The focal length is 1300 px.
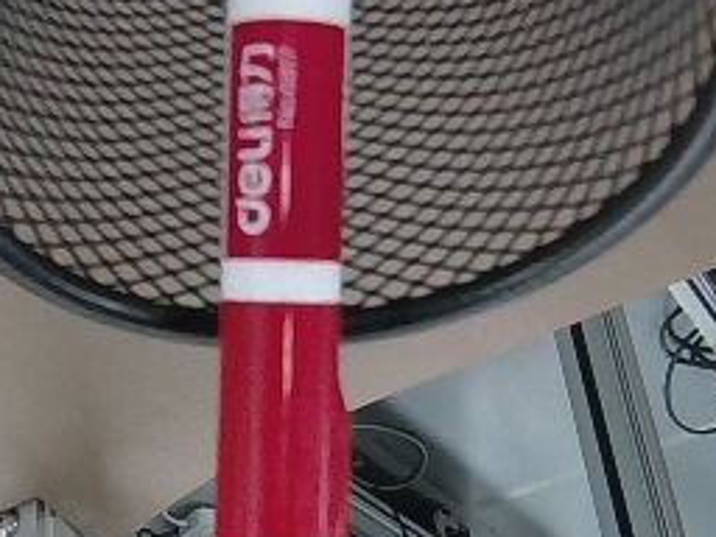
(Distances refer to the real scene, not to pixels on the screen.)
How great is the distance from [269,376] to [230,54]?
40 mm

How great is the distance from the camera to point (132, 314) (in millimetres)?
169

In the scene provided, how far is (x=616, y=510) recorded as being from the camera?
98.0cm

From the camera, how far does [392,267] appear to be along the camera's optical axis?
176 millimetres

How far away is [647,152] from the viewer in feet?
0.512

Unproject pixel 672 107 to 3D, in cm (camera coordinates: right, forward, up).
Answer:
(3.5, 15.2, 1.8)

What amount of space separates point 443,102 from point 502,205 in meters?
0.017

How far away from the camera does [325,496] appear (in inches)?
6.25

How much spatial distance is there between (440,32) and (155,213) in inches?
1.79

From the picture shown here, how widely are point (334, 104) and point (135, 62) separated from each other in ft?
0.099

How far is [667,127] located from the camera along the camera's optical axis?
5.99 inches

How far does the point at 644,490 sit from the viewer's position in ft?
3.203

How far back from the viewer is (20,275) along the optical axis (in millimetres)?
160

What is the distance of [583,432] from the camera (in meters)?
1.043

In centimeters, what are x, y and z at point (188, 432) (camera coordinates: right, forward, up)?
(-4.9, 36.9, -4.7)

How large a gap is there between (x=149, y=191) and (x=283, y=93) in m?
0.025

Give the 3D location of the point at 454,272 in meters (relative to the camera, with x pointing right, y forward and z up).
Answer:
(0.013, 0.173, -0.001)
